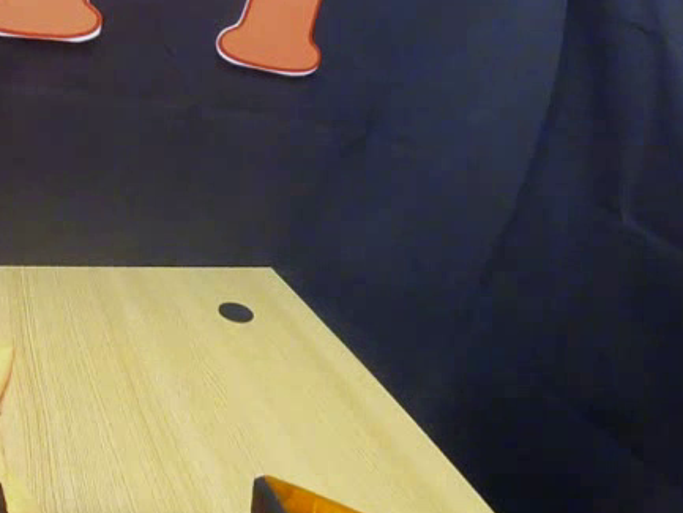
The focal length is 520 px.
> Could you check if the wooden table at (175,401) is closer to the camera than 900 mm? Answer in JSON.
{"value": true}
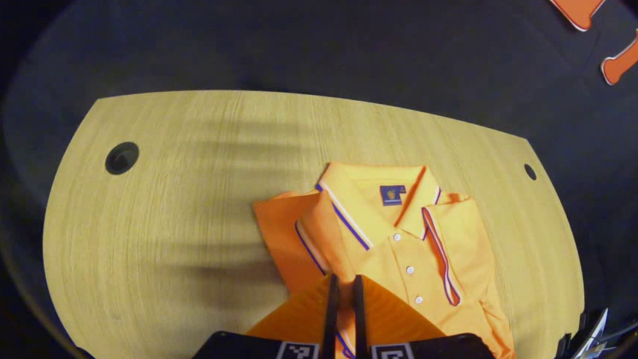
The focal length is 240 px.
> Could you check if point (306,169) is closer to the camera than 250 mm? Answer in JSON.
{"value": false}
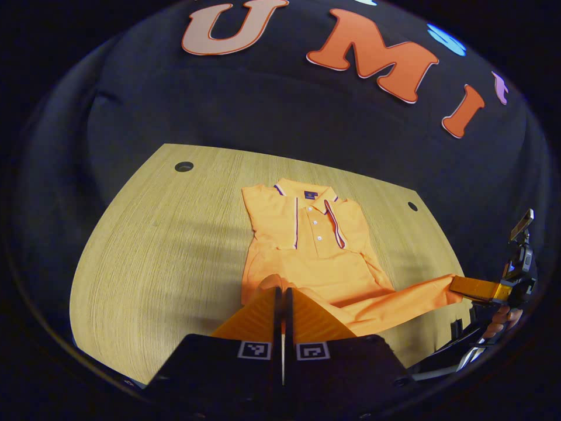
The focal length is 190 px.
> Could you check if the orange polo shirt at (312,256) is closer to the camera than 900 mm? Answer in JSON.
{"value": true}
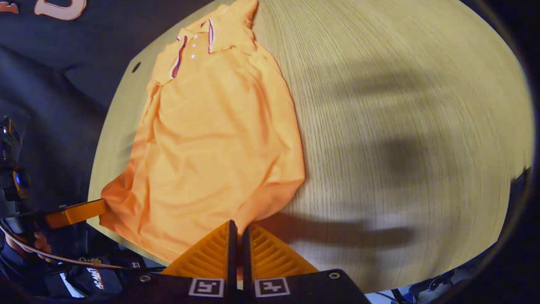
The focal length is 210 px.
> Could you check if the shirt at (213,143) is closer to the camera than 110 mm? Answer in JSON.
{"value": false}
